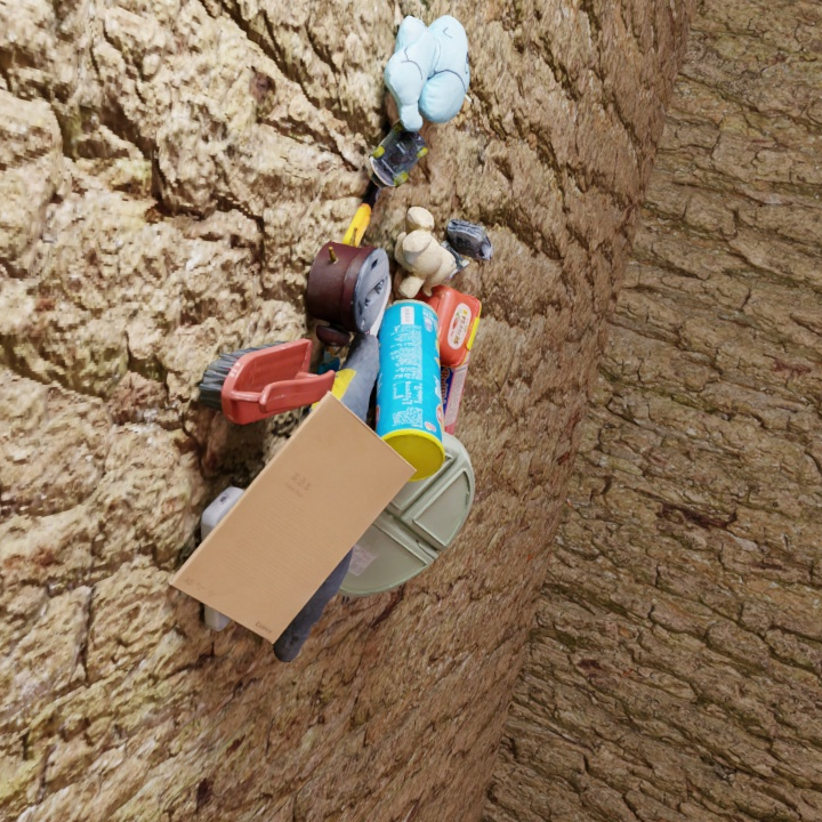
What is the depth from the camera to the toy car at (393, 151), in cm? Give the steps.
Edges: (414, 131), (377, 185)
Physical size across the view ≈ 6.4 cm
Apparent size = sqrt((414 - 377)^2 + (185 - 131)^2) = 65 px
Focal length ≈ 1050 px
Distance from the camera = focal length * physical size / apparent size = 1050 * 6.4 / 65 = 103.4 cm
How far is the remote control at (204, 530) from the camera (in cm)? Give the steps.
Edges: (227, 487), (213, 631)
Physical size across the view ≈ 13.1 cm
Apparent size = sqrt((227 - 213)^2 + (631 - 487)^2) = 145 px
Distance from the camera = focal length * physical size / apparent size = 1050 * 13.1 / 145 = 94.9 cm
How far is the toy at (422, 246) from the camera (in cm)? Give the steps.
Edges: (414, 205), (414, 298)
Physical size across the view ≈ 10.2 cm
Apparent size = 298 - 205 = 93 px
Distance from the camera = focal length * physical size / apparent size = 1050 * 10.2 / 93 = 115.2 cm
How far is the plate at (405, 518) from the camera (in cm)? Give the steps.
Edges: (464, 446), (343, 595)
Physical size across the view ≈ 21.5 cm
Apparent size = sqrt((464 - 343)^2 + (595 - 446)^2) = 192 px
Distance from the camera = focal length * physical size / apparent size = 1050 * 21.5 / 192 = 117.6 cm
